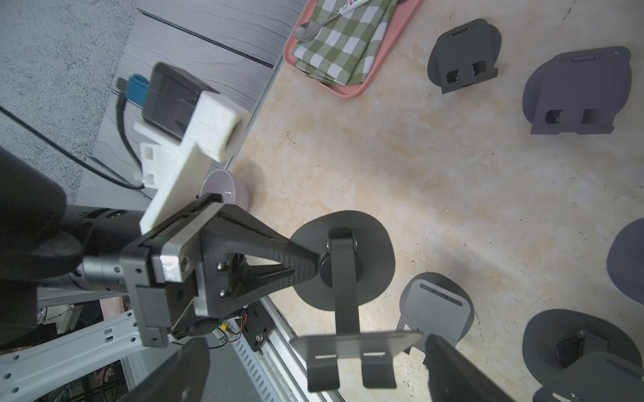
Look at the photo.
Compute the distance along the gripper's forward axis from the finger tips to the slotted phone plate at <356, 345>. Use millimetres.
Still 14 mm.
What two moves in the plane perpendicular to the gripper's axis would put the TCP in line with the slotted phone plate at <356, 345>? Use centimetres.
In the gripper frame, pointing the fingers straight at the slotted phone plate at <356, 345> calls for a shift of 1.9 cm to the right and 2.1 cm down.
